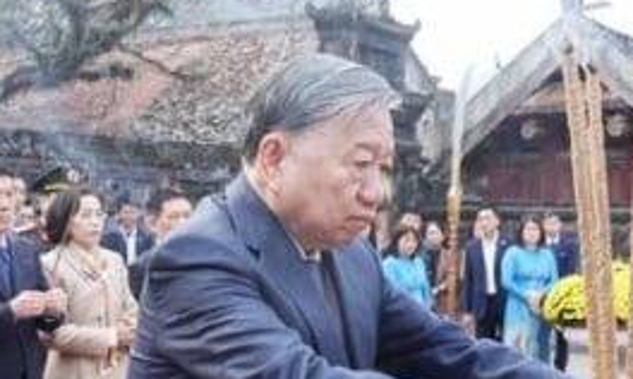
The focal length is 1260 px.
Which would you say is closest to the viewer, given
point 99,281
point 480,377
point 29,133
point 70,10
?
point 480,377

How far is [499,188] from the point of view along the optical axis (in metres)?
16.8

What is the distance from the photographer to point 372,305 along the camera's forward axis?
214 centimetres

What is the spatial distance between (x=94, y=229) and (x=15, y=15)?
9.84 meters

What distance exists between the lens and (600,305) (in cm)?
243

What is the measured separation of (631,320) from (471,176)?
14.7m

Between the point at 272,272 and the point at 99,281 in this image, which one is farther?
the point at 99,281

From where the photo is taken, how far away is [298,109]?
1854 mm

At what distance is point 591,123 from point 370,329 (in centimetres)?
61

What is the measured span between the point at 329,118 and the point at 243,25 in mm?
19164

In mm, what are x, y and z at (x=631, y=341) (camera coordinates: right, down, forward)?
(609, 294, 2461)

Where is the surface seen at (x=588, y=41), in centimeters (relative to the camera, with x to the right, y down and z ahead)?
(330, -179, 1535)

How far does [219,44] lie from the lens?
20.5 m

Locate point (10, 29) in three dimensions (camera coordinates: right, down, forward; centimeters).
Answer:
(-349, -182, 1424)

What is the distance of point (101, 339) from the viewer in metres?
4.73

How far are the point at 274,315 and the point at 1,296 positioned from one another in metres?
3.09

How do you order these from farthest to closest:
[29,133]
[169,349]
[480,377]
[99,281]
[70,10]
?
[70,10]
[29,133]
[99,281]
[480,377]
[169,349]

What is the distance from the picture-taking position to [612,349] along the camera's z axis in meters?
2.43

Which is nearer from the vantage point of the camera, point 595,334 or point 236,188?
point 236,188

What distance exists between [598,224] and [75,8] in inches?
497

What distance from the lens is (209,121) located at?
17758 millimetres

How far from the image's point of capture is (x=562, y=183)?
16347 millimetres

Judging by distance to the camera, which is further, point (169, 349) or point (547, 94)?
point (547, 94)
